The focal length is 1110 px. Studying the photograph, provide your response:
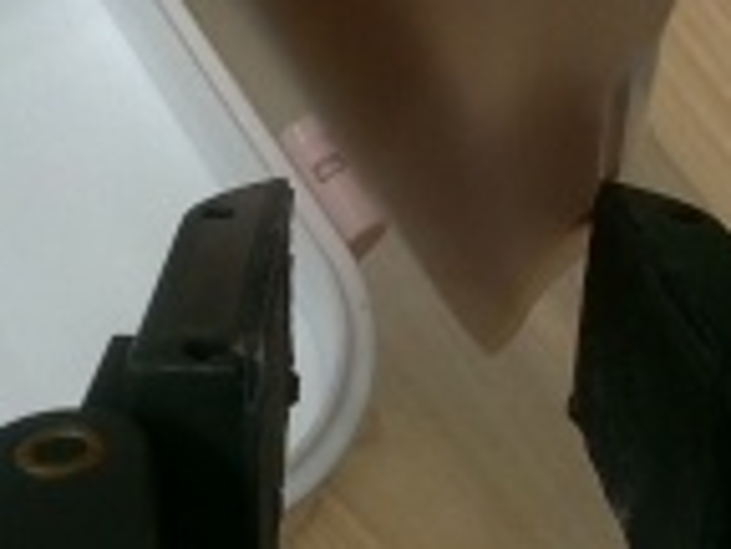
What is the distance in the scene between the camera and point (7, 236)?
0.580ft

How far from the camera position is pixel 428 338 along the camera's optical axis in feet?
0.938

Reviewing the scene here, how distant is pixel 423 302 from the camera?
289 millimetres

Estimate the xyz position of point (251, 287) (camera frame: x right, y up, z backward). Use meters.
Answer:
(-0.009, -0.001, -0.086)

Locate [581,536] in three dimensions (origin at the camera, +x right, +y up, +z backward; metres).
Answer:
(0.052, -0.063, -0.274)

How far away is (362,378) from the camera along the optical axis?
143 millimetres

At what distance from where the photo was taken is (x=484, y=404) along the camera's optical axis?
0.925 ft

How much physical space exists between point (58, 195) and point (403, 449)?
127 millimetres

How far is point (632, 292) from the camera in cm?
9.4

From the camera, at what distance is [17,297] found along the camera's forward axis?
0.174 m

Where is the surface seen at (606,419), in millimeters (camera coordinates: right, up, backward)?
(22, -13, -101)

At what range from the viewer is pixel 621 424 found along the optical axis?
9.6 centimetres

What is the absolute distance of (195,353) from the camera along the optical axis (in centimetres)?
7.8

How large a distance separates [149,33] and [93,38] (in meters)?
0.017

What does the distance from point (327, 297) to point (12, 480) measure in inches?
3.47

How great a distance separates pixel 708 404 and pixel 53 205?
5.01 inches

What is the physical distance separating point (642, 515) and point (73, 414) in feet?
0.153
